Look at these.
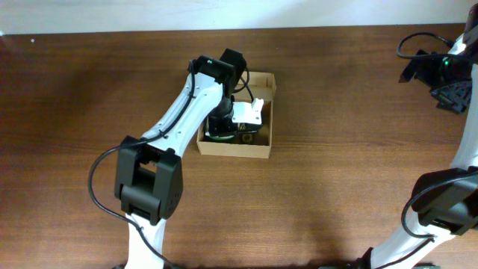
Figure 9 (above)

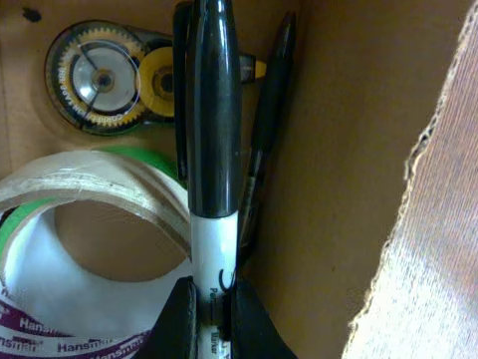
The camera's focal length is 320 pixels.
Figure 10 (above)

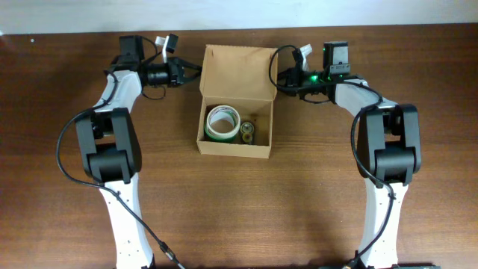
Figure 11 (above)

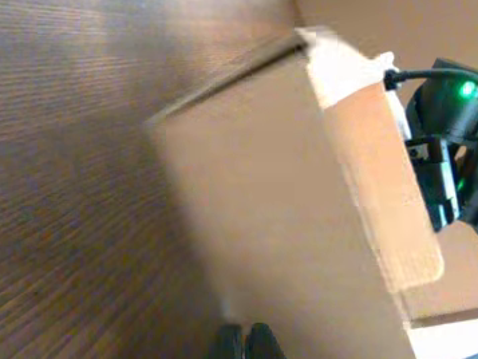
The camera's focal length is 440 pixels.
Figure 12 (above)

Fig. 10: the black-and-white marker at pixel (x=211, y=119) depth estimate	0.07 meters.
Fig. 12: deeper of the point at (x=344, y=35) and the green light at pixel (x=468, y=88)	The point at (x=344, y=35).
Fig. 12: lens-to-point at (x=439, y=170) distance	0.30 meters.
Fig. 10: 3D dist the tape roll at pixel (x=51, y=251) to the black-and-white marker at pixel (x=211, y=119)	0.13 meters.
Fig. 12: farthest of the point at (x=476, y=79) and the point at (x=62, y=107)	The point at (x=476, y=79).
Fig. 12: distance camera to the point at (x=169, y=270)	0.24 meters.
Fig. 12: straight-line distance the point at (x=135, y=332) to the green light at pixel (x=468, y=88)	0.30 meters.
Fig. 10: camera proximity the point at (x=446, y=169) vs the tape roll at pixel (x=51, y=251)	The tape roll at pixel (x=51, y=251).
